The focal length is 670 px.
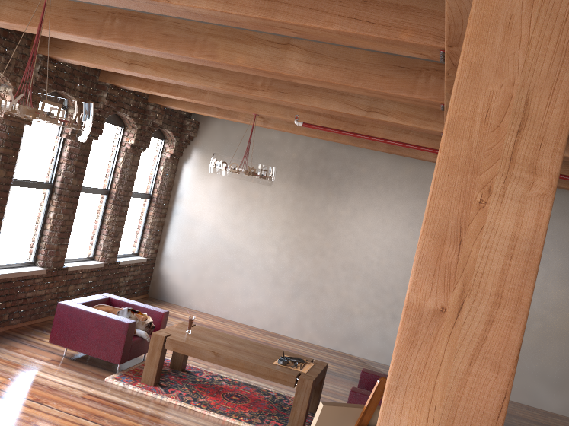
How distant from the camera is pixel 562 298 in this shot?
10131mm

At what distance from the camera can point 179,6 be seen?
3494mm

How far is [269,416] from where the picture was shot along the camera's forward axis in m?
6.99

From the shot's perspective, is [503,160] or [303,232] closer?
[503,160]

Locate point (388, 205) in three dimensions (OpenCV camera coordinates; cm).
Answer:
(164, -13, 1074)

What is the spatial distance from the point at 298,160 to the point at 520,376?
4.72 m

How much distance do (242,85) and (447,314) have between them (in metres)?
5.03

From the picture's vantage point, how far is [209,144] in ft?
37.6

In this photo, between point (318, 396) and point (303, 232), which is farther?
point (303, 232)

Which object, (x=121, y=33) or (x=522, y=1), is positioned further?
(x=121, y=33)

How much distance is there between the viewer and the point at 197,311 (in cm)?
1138

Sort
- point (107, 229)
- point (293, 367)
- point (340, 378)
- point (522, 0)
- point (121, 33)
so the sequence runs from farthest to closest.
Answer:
point (107, 229) > point (340, 378) > point (293, 367) > point (121, 33) > point (522, 0)

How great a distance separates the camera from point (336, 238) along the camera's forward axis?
10.9 metres

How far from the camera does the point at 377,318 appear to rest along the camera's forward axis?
35.3 ft

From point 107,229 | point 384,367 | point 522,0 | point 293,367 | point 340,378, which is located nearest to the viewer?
point 522,0

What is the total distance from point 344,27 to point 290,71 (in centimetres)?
159

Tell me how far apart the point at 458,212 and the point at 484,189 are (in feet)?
0.28

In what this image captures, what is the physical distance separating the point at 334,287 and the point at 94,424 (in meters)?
5.67

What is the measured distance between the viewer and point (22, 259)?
8.15 meters

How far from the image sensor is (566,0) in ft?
5.39

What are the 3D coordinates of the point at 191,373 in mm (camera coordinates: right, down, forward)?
(-1063, 1837, 7803)

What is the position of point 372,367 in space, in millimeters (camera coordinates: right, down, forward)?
(1312, 2319, 10277)

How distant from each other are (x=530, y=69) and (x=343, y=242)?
9278 millimetres
